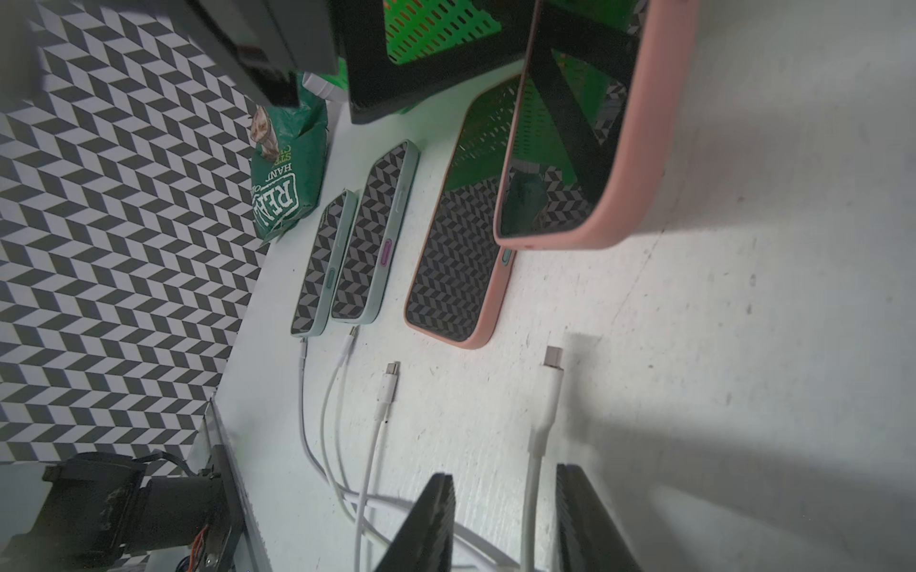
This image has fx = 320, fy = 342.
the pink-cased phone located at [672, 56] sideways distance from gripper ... right 1.2 inches
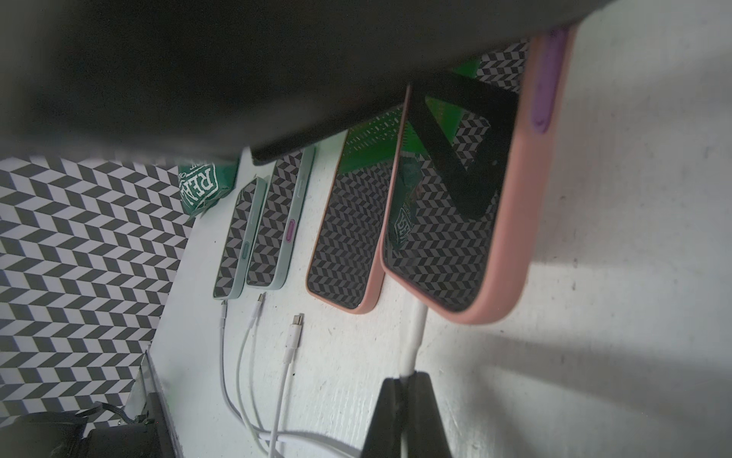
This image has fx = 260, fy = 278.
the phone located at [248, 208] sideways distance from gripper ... left 5.9 inches
